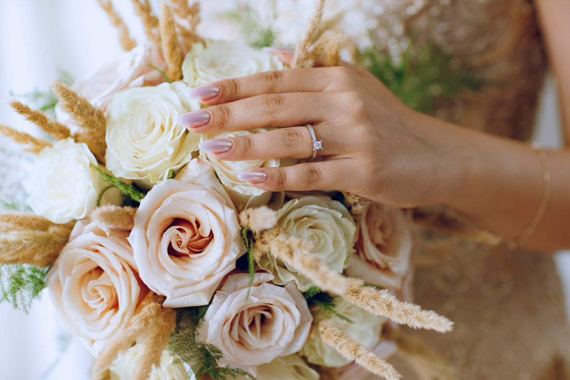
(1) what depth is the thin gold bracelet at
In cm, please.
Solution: 28.2
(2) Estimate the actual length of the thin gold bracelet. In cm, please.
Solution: 6.2
